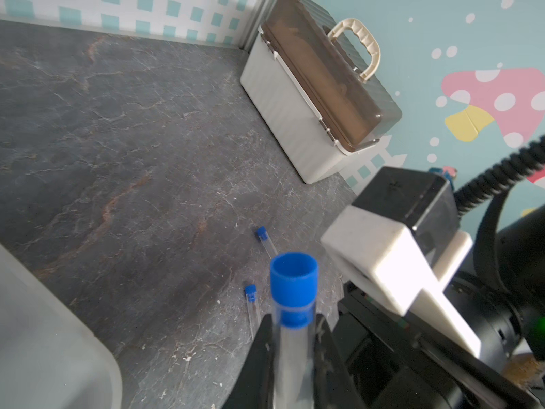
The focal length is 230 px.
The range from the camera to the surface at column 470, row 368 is 9.8 cm.
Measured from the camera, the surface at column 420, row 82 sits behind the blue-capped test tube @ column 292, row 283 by 41.4 cm.
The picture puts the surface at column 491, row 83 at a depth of 40.9 cm.
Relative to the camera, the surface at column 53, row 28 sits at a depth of 37.1 cm.
